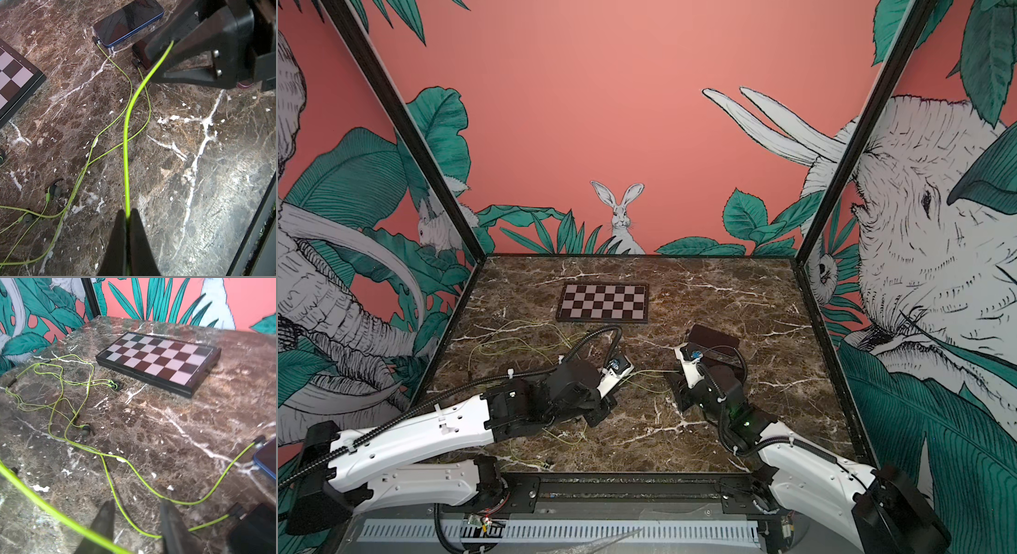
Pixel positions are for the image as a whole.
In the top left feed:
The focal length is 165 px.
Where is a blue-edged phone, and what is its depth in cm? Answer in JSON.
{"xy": [128, 19], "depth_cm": 35.7}
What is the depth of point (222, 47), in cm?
12.2
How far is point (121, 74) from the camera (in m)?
0.323
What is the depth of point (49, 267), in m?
0.233
